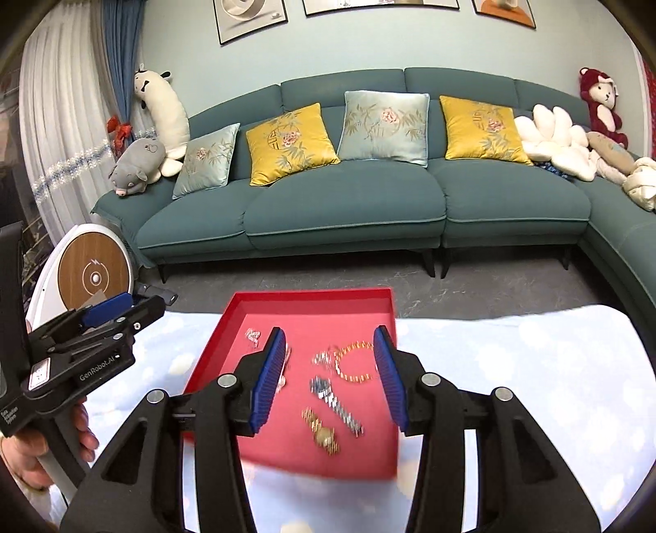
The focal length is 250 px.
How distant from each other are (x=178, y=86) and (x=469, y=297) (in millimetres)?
2206

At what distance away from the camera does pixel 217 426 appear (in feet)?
0.188

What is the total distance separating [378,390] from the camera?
0.261m

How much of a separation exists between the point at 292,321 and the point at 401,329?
16.0 cm

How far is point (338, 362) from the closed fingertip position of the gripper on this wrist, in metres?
0.190

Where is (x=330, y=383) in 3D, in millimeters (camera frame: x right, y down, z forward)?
(2, 139, 275)

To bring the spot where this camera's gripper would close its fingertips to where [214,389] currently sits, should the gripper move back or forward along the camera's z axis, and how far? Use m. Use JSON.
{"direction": "back", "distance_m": 0.057}

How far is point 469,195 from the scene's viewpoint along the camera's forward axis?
70.2 centimetres

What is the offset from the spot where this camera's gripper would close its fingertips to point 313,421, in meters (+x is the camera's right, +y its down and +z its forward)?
(-0.017, 0.133, 0.109)

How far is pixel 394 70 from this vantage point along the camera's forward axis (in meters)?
1.038

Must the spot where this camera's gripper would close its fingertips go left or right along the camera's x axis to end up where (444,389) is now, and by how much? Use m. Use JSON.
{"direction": "right", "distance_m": 0.037}

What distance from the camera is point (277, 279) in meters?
1.117

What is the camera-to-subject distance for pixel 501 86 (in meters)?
0.891

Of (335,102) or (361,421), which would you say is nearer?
(361,421)

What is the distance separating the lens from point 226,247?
36.44 inches

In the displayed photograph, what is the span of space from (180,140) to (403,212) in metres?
1.555

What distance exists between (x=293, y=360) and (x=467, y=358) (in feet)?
0.737

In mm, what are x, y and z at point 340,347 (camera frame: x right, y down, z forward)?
(16, 108, 320)

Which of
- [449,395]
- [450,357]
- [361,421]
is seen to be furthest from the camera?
[450,357]

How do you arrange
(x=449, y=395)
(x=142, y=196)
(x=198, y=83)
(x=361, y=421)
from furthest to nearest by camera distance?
(x=198, y=83)
(x=142, y=196)
(x=361, y=421)
(x=449, y=395)

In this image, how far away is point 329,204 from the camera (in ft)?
2.641

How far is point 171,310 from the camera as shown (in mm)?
1060

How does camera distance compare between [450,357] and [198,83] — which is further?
[198,83]

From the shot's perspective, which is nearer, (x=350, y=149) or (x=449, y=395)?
(x=449, y=395)

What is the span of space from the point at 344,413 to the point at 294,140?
43.92 inches

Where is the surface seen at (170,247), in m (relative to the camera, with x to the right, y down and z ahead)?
(-0.703, -0.082, 0.967)

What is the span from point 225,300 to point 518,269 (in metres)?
1.315
